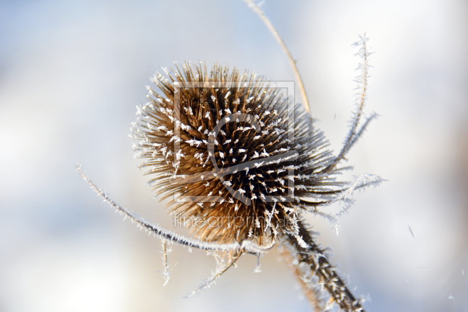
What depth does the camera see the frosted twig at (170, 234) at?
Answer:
Roughly 7.4 centimetres.
